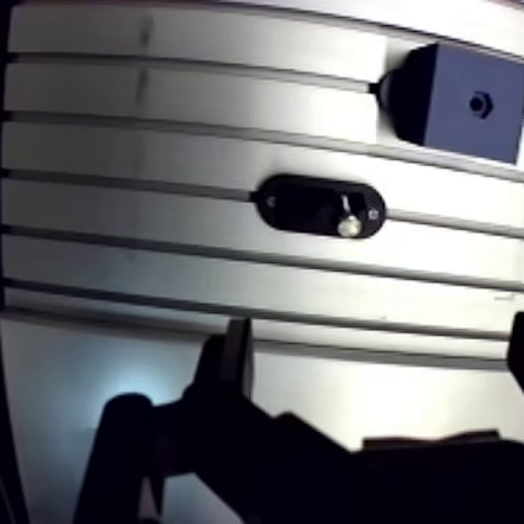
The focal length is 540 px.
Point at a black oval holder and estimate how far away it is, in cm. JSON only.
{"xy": [308, 202], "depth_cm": 41.8}
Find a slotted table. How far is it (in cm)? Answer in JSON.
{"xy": [163, 272], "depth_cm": 44.4}
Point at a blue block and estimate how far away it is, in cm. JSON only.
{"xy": [456, 99], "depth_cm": 34.3}
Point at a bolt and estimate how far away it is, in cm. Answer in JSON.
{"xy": [353, 223], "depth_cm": 39.1}
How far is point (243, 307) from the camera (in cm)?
45.9
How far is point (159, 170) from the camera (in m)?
0.42
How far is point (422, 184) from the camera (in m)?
0.43
